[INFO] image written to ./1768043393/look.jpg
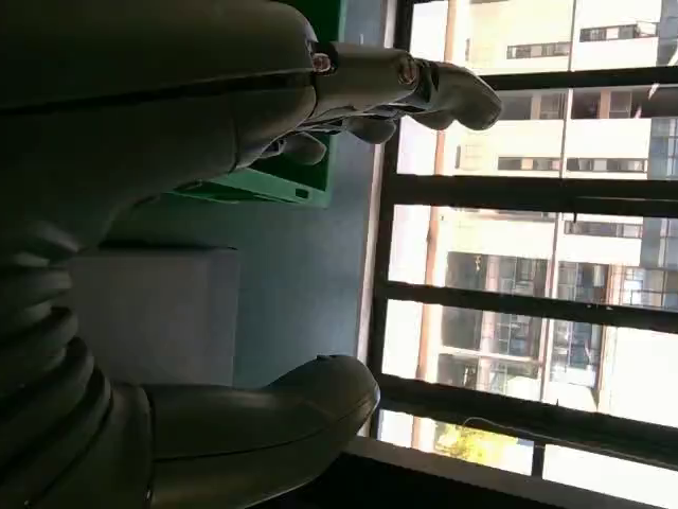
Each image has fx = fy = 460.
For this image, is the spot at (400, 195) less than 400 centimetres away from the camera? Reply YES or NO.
YES.

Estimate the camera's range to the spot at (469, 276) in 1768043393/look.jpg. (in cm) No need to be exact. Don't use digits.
One hundred ninety-eight centimetres.

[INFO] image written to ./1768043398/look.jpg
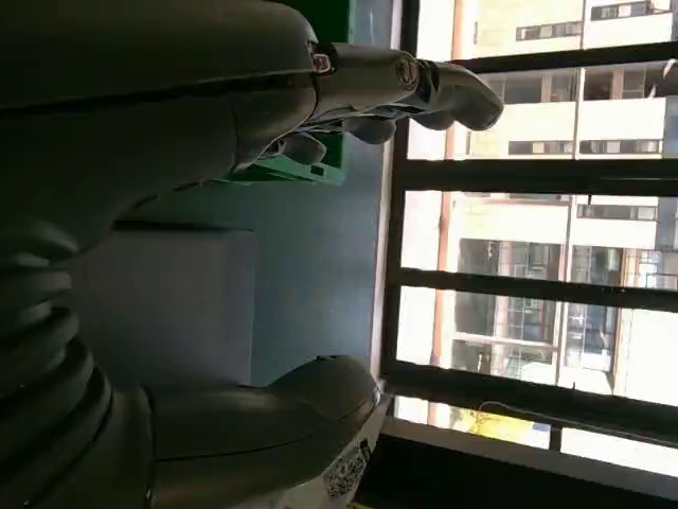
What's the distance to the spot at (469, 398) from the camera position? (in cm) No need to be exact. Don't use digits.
Two hundred centimetres.

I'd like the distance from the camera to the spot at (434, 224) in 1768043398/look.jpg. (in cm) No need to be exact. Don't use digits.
Two hundred six centimetres.

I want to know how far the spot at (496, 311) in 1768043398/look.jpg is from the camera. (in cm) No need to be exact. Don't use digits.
One hundred ninety-six centimetres.

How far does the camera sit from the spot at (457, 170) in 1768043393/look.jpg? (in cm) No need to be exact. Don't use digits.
Two hundred two centimetres.

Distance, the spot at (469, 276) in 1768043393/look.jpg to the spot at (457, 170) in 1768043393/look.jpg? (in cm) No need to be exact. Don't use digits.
Forty-eight centimetres.

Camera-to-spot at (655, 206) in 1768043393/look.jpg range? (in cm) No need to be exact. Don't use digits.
One hundred sixty-seven centimetres.

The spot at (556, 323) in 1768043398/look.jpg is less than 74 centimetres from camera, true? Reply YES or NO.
NO.

